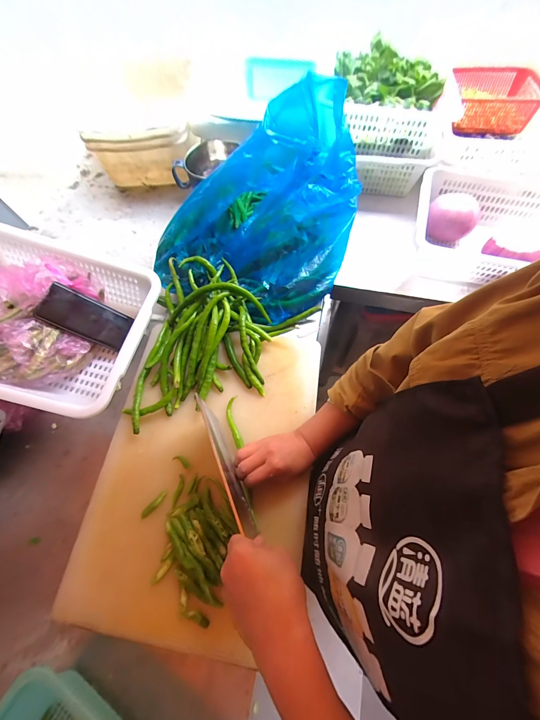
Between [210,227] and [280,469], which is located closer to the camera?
[280,469]

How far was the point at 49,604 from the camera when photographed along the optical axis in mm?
442

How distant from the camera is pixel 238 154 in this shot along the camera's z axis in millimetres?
505

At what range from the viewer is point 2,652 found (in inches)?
16.63

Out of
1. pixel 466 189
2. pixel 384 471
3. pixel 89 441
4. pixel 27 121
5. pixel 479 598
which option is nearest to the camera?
pixel 479 598

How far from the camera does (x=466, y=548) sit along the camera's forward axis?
0.171 m

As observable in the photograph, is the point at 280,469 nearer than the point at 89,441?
Yes

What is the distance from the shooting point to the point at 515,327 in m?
0.207

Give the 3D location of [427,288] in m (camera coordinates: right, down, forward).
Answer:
(0.353, -0.160, 0.670)

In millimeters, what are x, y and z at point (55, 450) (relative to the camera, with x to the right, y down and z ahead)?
(-393, 166, 545)

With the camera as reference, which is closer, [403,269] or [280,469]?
[280,469]

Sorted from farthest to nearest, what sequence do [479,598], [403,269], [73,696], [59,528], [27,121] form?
[27,121] → [403,269] → [59,528] → [73,696] → [479,598]

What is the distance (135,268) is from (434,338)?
517 mm

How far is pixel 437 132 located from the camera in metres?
0.684

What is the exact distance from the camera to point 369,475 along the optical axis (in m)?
0.276

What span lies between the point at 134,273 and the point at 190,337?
162 mm

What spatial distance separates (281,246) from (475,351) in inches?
19.48

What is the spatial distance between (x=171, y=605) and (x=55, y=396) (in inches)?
15.65

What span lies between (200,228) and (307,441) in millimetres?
460

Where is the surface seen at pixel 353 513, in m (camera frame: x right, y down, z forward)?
(0.079, 0.145, 0.281)

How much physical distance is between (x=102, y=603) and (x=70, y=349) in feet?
1.330

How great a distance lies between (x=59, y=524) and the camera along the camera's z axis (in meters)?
0.489

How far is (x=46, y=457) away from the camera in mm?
541
